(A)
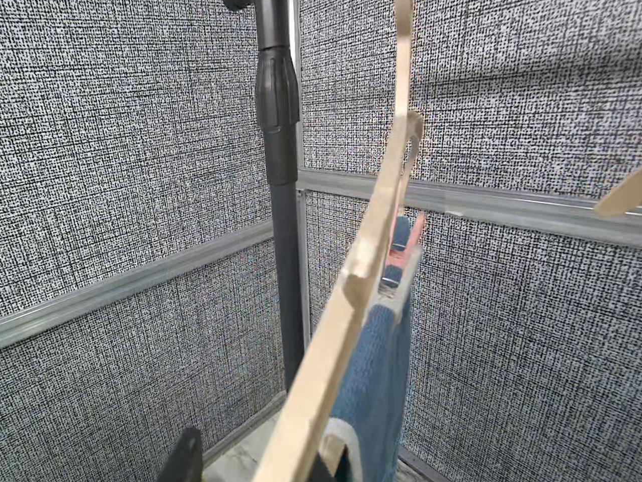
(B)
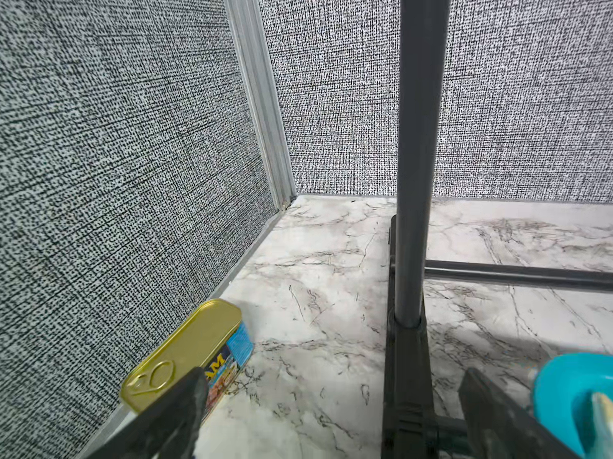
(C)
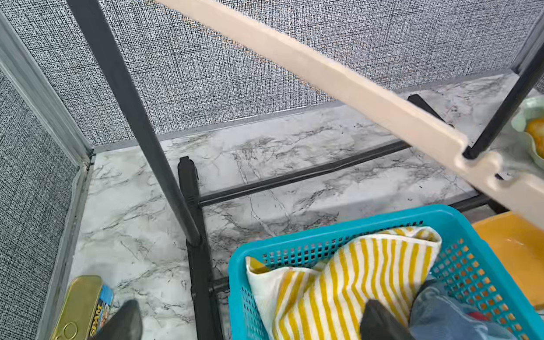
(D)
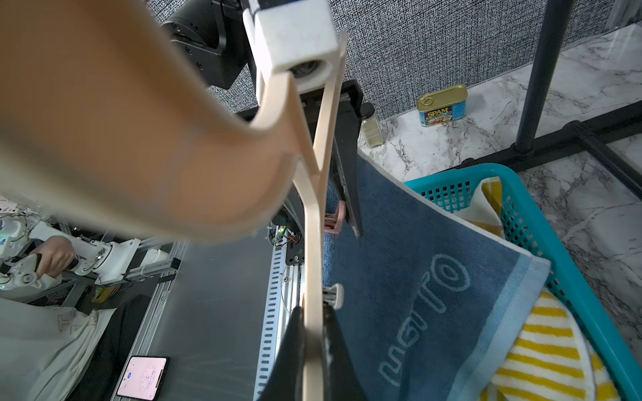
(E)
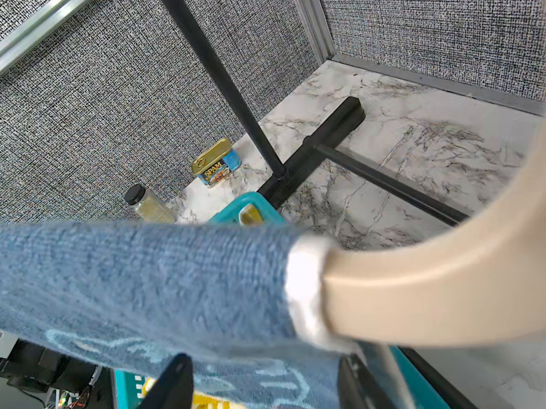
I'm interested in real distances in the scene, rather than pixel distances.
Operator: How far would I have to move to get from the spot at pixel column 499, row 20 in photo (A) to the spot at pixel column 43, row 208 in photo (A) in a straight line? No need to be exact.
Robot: In the real scene, the spot at pixel column 499, row 20 in photo (A) and the spot at pixel column 43, row 208 in photo (A) are separated by 59 centimetres, point to point.
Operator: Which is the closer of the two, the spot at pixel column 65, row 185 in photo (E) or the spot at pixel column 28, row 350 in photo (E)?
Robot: Comparing the spot at pixel column 65, row 185 in photo (E) and the spot at pixel column 28, row 350 in photo (E), the smaller distance from the camera belongs to the spot at pixel column 28, row 350 in photo (E).
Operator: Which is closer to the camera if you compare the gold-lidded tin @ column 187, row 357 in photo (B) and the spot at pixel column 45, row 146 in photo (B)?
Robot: Of the gold-lidded tin @ column 187, row 357 in photo (B) and the spot at pixel column 45, row 146 in photo (B), the camera is closer to the gold-lidded tin @ column 187, row 357 in photo (B).
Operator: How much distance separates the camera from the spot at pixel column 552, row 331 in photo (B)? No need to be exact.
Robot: From the lens, the spot at pixel column 552, row 331 in photo (B) is about 21 centimetres away.
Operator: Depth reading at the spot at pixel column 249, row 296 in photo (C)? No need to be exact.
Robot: From where the picture was taken, the spot at pixel column 249, row 296 in photo (C) is about 41 centimetres away.
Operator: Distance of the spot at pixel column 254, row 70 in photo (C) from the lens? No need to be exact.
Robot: The camera is separated from the spot at pixel column 254, row 70 in photo (C) by 66 centimetres.
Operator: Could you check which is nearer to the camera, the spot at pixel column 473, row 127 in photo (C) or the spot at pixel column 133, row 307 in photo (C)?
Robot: Of the spot at pixel column 133, row 307 in photo (C) and the spot at pixel column 473, row 127 in photo (C), the one nearer the lens is the spot at pixel column 133, row 307 in photo (C).
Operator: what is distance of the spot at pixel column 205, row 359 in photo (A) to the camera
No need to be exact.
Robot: The depth of the spot at pixel column 205, row 359 in photo (A) is 65 centimetres.
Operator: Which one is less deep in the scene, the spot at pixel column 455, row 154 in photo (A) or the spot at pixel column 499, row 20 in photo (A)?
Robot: Comparing the spot at pixel column 455, row 154 in photo (A) with the spot at pixel column 499, row 20 in photo (A), the nearer to the camera is the spot at pixel column 499, row 20 in photo (A).
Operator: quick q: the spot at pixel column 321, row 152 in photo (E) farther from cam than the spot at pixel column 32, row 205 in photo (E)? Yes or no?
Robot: no
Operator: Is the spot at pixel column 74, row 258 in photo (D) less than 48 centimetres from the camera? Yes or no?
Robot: no
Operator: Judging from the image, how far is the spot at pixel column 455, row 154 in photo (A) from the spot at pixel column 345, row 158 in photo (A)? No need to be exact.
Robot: The distance separating the spot at pixel column 455, row 154 in photo (A) and the spot at pixel column 345, row 158 in photo (A) is roughly 18 centimetres.
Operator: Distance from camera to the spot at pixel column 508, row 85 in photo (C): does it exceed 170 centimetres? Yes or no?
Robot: no
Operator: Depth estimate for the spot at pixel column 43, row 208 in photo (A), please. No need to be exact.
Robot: The depth at the spot at pixel column 43, row 208 in photo (A) is 38 centimetres.
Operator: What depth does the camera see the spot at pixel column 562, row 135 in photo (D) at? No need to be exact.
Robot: By my estimate, the spot at pixel column 562, row 135 in photo (D) is 37 centimetres from the camera.
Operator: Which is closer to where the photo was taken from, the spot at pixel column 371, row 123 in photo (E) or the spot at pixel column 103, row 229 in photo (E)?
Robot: Checking the spot at pixel column 371, row 123 in photo (E) against the spot at pixel column 103, row 229 in photo (E), the one with less depth is the spot at pixel column 103, row 229 in photo (E).
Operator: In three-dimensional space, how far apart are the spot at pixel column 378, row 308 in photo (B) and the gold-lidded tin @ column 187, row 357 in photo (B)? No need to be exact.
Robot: The Euclidean distance from the spot at pixel column 378, row 308 in photo (B) to the gold-lidded tin @ column 187, row 357 in photo (B) measures 18 centimetres.
